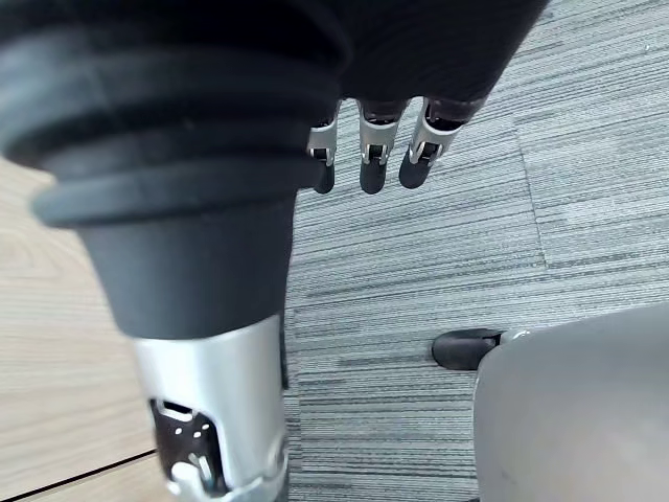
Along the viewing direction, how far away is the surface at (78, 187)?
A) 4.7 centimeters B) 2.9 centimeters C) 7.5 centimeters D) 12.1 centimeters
A
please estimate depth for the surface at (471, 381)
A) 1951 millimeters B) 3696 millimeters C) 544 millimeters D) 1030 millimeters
C
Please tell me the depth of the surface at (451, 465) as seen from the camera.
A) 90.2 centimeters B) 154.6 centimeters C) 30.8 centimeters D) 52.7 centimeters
D
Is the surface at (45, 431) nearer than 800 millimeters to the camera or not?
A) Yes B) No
A
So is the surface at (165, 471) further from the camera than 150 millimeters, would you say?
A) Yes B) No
B
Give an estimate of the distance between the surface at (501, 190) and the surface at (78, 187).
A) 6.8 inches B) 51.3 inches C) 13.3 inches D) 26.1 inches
D
